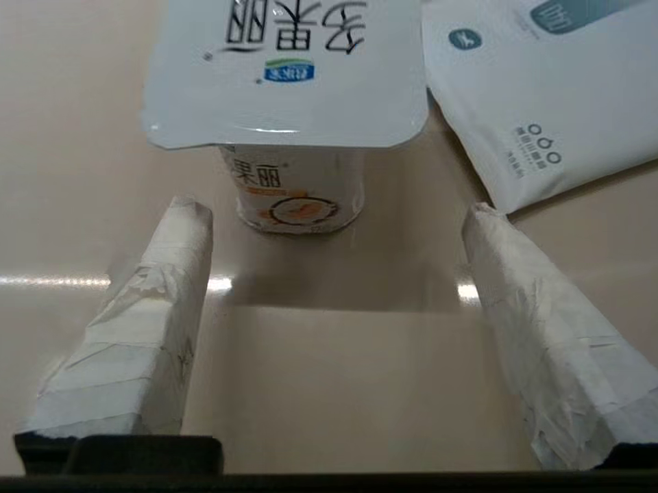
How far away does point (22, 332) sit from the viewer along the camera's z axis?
0.15m

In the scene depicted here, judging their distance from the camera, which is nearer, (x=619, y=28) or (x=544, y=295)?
(x=544, y=295)

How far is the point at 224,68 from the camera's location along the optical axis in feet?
0.36

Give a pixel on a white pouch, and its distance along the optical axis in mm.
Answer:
[574, 90], 174 mm

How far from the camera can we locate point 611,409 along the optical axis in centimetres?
7.1

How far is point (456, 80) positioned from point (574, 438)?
5.57 inches

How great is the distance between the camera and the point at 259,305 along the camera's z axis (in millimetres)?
149

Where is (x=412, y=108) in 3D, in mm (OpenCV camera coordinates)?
(19, -31, 102)

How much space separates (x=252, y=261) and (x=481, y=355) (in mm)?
81

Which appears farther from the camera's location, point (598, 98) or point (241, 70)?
point (598, 98)

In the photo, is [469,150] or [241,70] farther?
[469,150]

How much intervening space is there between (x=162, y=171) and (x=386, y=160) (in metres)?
0.09

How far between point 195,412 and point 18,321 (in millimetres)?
72

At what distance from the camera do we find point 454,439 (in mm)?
133

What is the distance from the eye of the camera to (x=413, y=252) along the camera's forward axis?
0.16m

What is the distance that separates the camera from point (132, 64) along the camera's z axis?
19.2 centimetres

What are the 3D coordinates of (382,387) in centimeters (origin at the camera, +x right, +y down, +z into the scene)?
(1.6, 4.4, 13.9)

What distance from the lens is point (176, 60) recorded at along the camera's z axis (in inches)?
4.34
